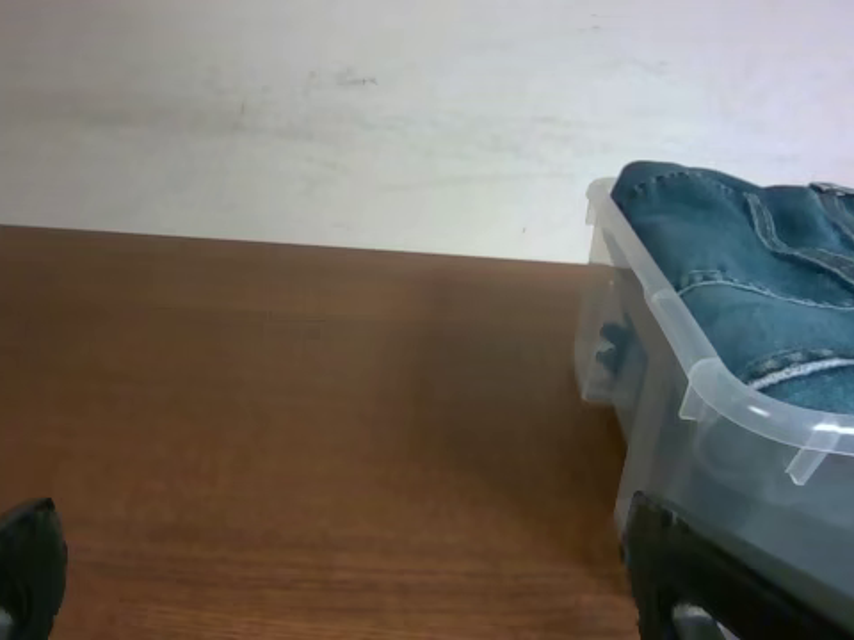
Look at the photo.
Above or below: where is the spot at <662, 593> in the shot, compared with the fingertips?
below
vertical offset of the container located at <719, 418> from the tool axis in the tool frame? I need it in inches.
1.8 down
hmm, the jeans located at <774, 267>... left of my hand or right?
right
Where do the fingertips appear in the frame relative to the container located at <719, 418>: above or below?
below
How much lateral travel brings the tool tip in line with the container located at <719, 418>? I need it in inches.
5.2 to the right
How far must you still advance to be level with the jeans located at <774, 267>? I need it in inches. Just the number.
7.7
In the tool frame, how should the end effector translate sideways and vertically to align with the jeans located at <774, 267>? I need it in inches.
8.3 to the right, then 1.1 down
